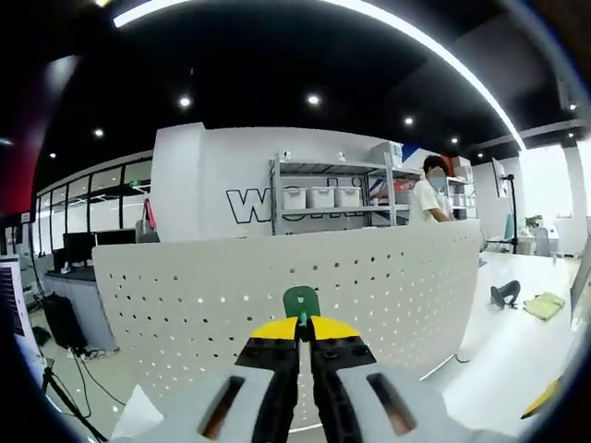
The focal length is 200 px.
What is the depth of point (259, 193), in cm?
257.0
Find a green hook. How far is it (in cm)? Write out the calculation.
Pixel: (301, 301)
Endpoints: (283, 307), (318, 301)
Size in pixels = √((318 − 283)² + (307 − 301)²) = 36 px
True size ≈ 2.5 cm
Depth = focal length × true size ÷ size in pixels = 200 × 2.5 ÷ 36 = 13.9 cm
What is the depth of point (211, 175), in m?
2.388
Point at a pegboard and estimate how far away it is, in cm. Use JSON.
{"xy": [388, 276], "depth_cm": 23.7}
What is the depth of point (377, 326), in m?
0.236
